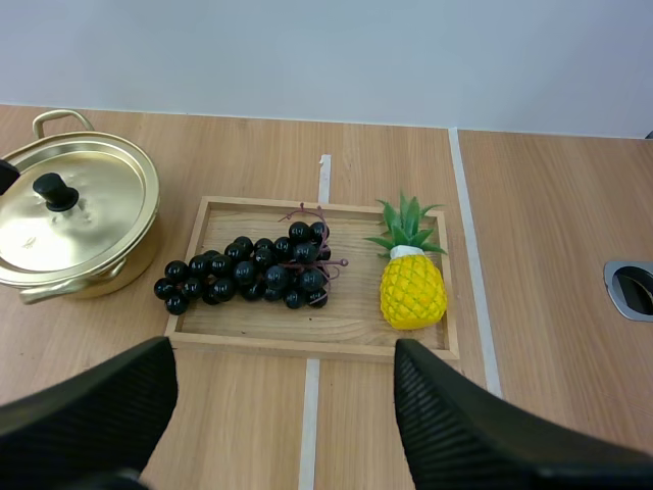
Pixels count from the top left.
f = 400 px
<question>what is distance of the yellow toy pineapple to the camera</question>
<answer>~0.331 meters</answer>
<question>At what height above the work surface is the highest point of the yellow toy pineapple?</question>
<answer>~0.068 meters</answer>
